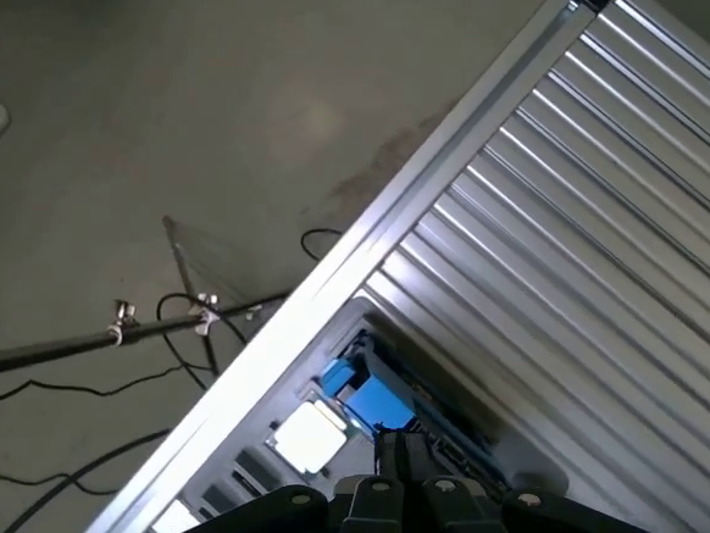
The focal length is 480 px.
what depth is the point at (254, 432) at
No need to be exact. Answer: About 14 in.
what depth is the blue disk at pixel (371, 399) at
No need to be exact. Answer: About 8 in.
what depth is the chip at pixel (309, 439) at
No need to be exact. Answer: About 14 in.
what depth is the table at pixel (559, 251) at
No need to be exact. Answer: About 14 in.
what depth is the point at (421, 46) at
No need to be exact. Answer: About 49 in.
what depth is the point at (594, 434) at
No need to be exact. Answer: About 14 in.
